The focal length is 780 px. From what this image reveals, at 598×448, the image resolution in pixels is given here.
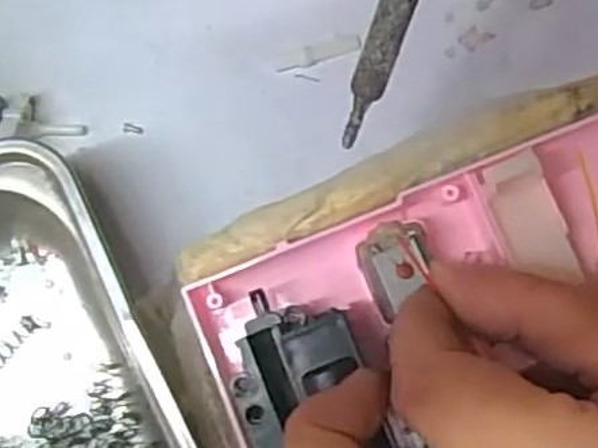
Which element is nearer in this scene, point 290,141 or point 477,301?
point 477,301

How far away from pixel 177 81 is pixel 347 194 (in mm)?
86

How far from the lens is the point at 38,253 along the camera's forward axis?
0.859ft

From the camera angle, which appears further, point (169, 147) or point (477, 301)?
point (169, 147)

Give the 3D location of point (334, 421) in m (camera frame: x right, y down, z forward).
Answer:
(0.008, 0.044, 0.175)

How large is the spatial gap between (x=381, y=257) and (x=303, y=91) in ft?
0.266

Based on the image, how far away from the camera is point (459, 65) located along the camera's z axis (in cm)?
27.4

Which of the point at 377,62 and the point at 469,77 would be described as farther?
the point at 469,77

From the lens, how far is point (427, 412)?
0.166 m

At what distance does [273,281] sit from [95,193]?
78 millimetres

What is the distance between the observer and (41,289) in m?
0.261

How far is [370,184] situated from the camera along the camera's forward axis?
8.93 inches

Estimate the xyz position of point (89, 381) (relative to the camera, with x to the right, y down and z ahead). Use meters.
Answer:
(-0.069, 0.052, 0.256)

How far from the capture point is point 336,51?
0.905 ft

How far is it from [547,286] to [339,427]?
2.48 inches

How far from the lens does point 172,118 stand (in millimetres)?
274

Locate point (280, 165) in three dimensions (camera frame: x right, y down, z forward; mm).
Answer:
(-7, -20, 271)

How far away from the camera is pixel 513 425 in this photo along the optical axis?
0.512 feet

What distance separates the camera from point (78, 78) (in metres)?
0.278

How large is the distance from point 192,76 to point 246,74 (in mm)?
19

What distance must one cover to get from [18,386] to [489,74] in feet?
0.629
